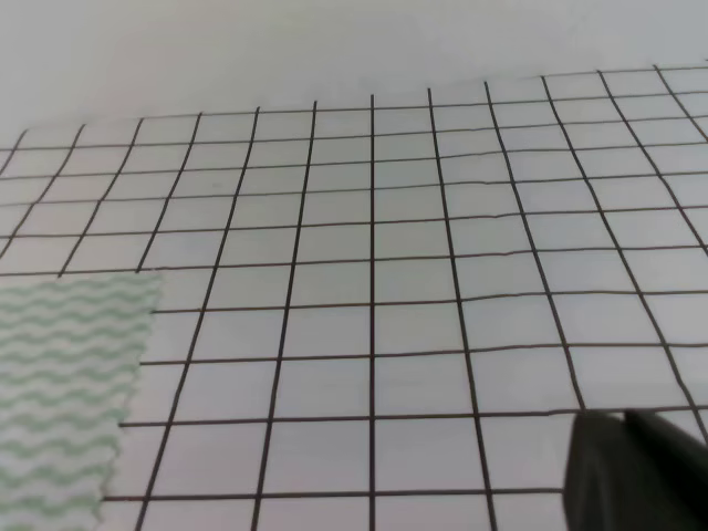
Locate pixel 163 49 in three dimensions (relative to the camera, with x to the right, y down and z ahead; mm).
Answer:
(-146, -193, 555)

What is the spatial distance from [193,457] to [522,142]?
1.144 ft

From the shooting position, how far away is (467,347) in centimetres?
35.5

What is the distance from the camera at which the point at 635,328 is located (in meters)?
0.363

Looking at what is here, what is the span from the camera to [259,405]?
0.327m

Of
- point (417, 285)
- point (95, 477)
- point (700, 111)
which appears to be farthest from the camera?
point (700, 111)

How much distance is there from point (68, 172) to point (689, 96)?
1.653 feet

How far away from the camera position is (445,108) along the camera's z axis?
56.3 centimetres

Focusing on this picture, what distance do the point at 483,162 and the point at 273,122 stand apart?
0.586 ft

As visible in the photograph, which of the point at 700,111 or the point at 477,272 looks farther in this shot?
the point at 700,111

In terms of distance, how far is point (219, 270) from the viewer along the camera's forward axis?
0.409 meters

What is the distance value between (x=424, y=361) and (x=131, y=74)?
0.377m

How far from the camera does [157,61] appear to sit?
0.561 meters

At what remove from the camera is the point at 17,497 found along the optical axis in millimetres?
291

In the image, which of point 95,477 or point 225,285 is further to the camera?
point 225,285

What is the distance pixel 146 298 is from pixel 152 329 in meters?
0.027

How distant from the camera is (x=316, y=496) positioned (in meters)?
0.291

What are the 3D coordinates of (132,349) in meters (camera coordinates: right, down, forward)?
(-0.109, 0.033, 0.353)

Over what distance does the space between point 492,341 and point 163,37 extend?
37.3cm

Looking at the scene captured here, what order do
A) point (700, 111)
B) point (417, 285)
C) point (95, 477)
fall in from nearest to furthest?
point (95, 477)
point (417, 285)
point (700, 111)

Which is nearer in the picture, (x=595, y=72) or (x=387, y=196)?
(x=387, y=196)

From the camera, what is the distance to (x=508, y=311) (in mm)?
374

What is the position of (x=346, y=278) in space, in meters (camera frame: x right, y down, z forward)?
(0.003, -0.004, 0.398)
